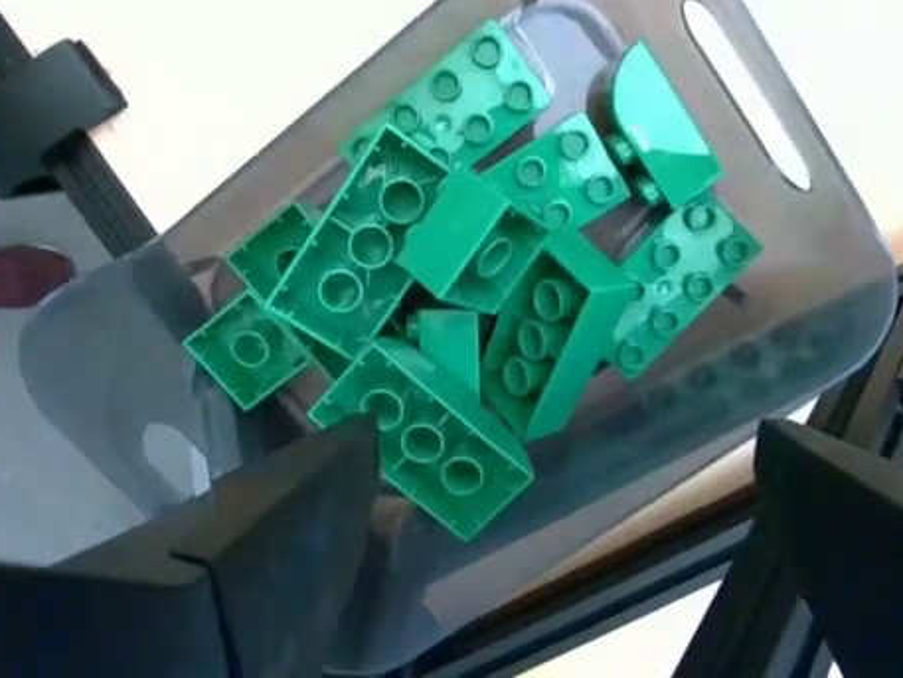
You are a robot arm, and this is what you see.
What's the distance between the gripper's fingertips and the translucent grey bin near (809,263)? Round it.
=> 16 cm
